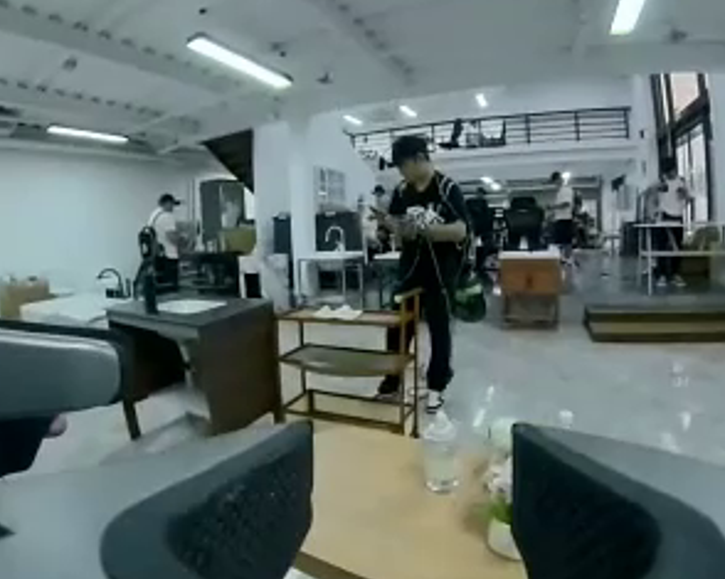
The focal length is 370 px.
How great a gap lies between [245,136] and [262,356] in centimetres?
423.3

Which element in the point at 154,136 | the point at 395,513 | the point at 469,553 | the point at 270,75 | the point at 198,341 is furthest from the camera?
the point at 154,136

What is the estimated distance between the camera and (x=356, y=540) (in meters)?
0.726

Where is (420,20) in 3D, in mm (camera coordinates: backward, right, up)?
(-2652, 442, 2266)

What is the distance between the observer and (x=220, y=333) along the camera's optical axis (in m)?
1.574

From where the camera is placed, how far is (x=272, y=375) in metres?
1.873

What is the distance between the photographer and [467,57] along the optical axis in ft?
10.782

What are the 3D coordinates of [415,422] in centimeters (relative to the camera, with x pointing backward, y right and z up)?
(-188.0, 26.2, -69.2)

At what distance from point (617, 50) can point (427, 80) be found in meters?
2.023

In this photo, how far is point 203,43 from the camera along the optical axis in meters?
2.365

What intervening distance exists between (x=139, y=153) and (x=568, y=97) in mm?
6273

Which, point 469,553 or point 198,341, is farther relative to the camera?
point 198,341

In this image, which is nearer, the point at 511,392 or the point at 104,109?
the point at 511,392

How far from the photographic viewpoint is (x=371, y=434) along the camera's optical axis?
1148mm

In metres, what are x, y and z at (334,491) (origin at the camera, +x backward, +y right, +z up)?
(-0.895, -0.078, -0.506)

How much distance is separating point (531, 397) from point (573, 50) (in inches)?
124.09

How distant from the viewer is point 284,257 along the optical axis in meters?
4.810

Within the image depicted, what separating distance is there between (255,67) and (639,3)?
298.2cm

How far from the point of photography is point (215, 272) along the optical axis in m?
4.980

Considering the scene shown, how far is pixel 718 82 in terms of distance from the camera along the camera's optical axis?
8.767 feet

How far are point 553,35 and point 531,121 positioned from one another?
6.343ft

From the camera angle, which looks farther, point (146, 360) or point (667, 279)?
point (667, 279)

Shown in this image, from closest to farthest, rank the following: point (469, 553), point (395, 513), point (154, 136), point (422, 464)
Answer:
point (469, 553)
point (395, 513)
point (422, 464)
point (154, 136)
